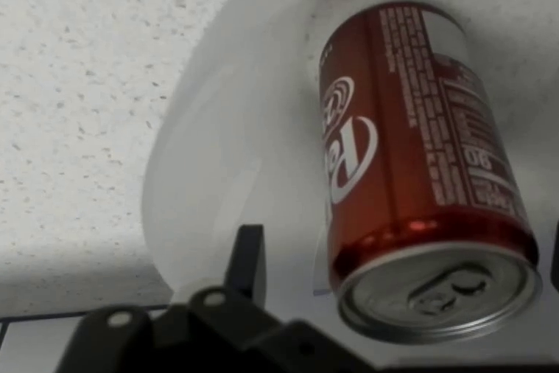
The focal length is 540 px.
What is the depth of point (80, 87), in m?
0.22
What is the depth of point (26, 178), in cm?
26.2
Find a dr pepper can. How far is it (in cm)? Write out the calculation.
Location: (414, 129)
Opposite edges: (327, 202), (502, 144)
Apparent size = sqrt((502 - 327)**2 + (202 - 144)**2) = 184 px
Real size ~ 5.4 cm
Depth = focal length * real size / apparent size = 540 * 5.4 / 184 = 15.8 cm
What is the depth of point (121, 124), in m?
0.24
